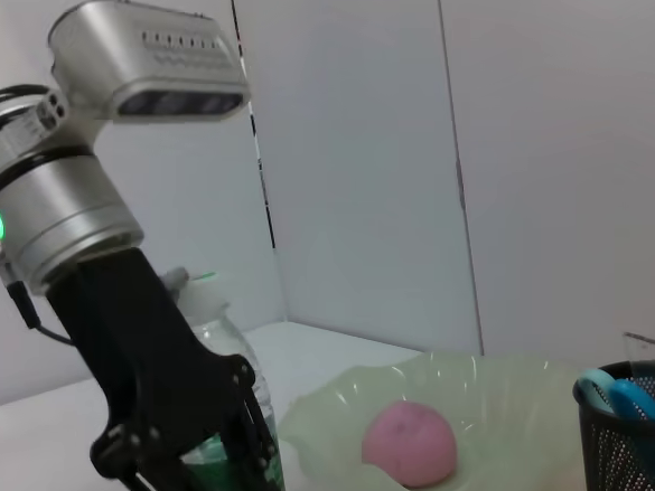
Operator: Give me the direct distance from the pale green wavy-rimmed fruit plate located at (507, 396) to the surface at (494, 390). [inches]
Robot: 0.5
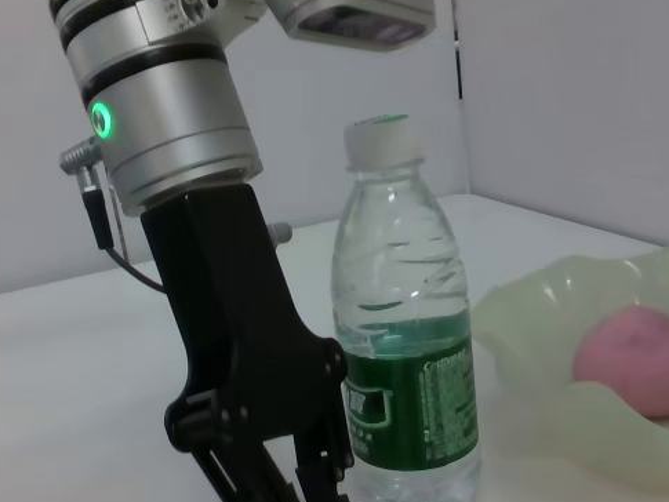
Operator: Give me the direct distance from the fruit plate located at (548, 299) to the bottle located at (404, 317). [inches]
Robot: 7.3
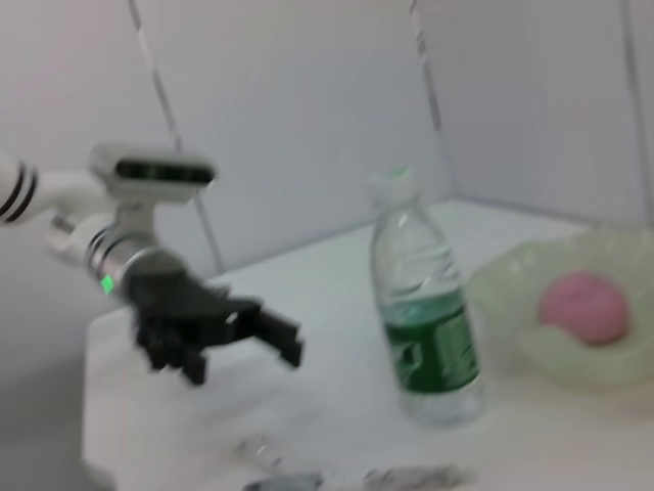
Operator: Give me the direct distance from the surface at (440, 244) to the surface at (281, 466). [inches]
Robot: 7.4
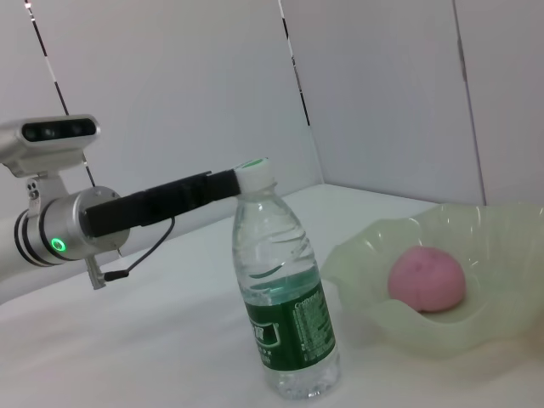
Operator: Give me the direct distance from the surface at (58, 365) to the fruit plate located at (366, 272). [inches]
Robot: 13.3
